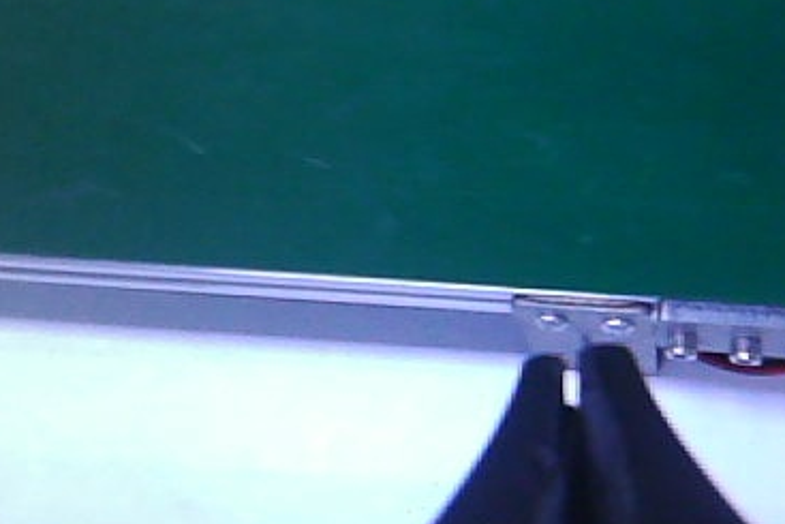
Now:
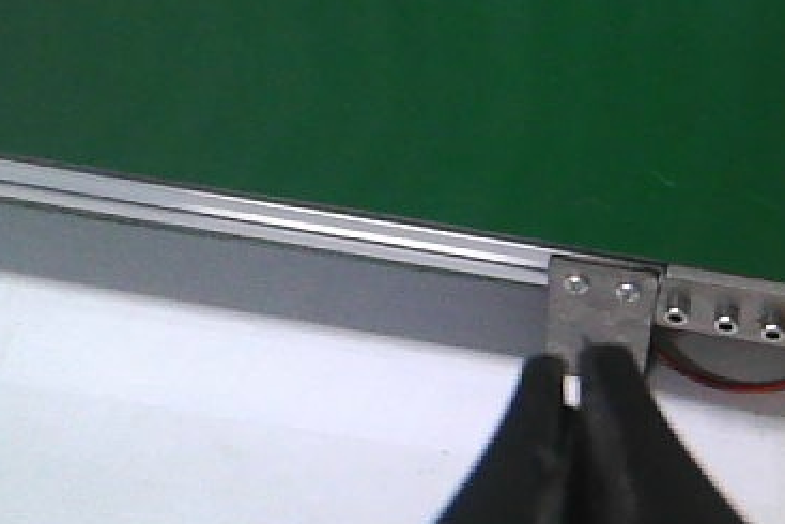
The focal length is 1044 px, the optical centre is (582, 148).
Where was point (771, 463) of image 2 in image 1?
out of view
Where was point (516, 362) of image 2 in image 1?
[516, 360]
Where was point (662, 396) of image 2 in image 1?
[678, 388]
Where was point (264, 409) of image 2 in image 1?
[222, 453]
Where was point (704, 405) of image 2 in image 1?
[734, 391]
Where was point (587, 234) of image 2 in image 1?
[564, 265]
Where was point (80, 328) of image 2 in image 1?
out of view
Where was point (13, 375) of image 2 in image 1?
out of view
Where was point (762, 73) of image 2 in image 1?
out of view
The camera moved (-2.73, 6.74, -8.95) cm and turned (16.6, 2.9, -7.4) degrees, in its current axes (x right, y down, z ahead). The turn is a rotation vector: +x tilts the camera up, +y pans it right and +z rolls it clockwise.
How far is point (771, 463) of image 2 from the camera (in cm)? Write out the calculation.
Match in image 1: out of view, so can't triangulate
Depth by eye ~ 34.4 cm
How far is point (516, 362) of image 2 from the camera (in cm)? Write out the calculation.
Match in image 1: (516, 360)
Lens distortion: small
With the camera's turn undone = (516, 360) rotated by (-16.6, -2.9, 7.4) degrees = (401, 691)
Parallax in y = 691 - 362 = 329 px
Pixels from centre = 691 - 148 = 543 px
Depth = (focal length * move down - pixels from centre * move ahead) / parallax = (1044 * 6.74 - 543 * (-8.95)) / 329 = (7036.56 - (-4859.85)) / 329 = 11896.41 / 329 = 36.2 cm
